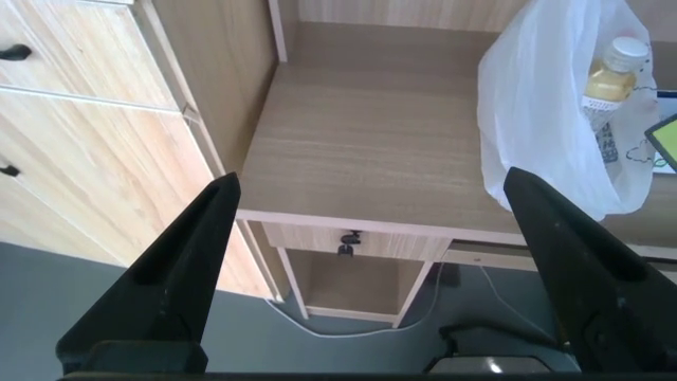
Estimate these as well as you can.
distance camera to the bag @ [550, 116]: 38cm
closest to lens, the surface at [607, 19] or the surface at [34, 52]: the surface at [34, 52]
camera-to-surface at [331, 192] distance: 47cm
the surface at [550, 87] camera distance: 38cm
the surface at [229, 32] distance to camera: 47cm
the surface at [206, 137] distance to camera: 46cm
